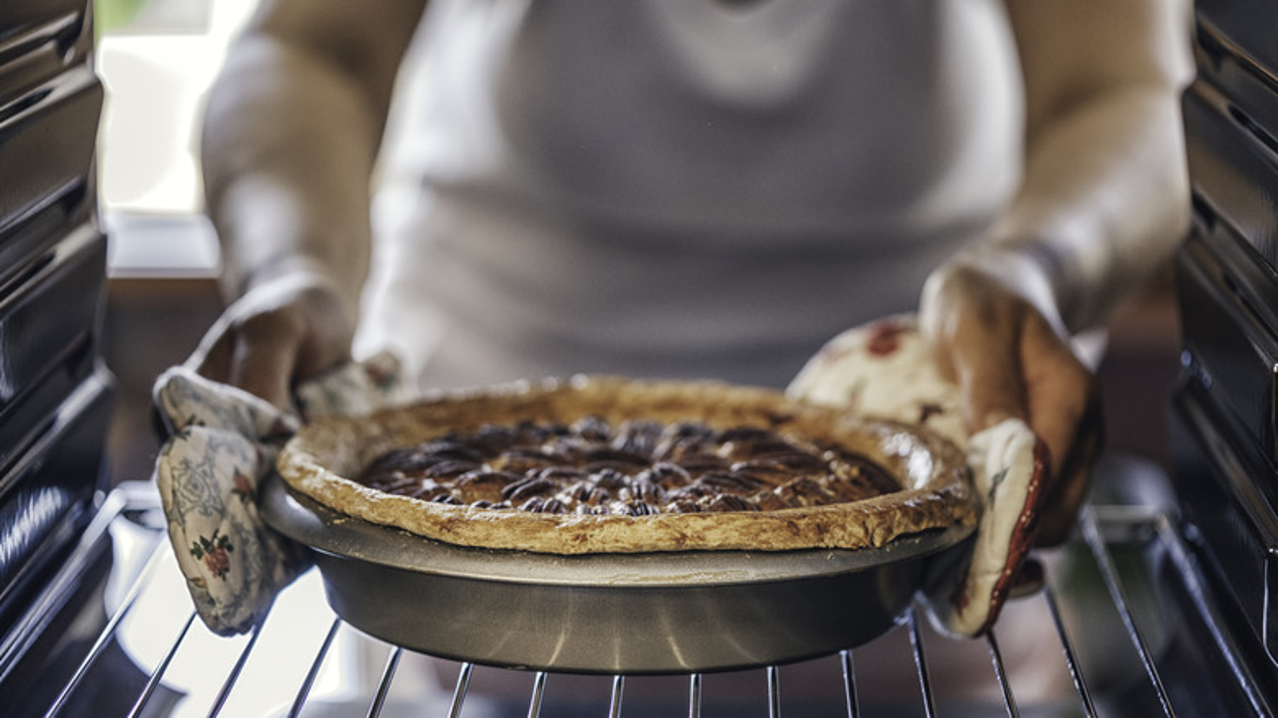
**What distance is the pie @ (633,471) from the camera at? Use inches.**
29.3 inches

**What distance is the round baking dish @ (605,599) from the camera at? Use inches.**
24.6 inches

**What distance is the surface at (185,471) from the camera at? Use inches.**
26.2 inches

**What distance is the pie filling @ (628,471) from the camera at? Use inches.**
29.3 inches

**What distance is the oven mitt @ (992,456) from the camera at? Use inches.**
28.0 inches

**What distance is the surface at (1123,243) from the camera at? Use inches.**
38.0 inches

